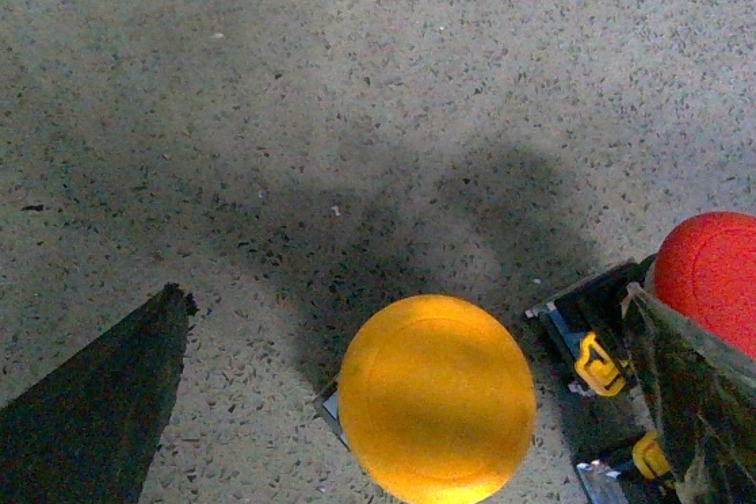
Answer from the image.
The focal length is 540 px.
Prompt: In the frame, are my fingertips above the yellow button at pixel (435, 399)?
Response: yep

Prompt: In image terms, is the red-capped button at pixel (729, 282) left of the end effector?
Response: nope

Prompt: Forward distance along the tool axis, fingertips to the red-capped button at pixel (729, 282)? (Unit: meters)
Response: 0.008 meters

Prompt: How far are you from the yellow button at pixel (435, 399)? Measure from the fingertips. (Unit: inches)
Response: 0.7 inches

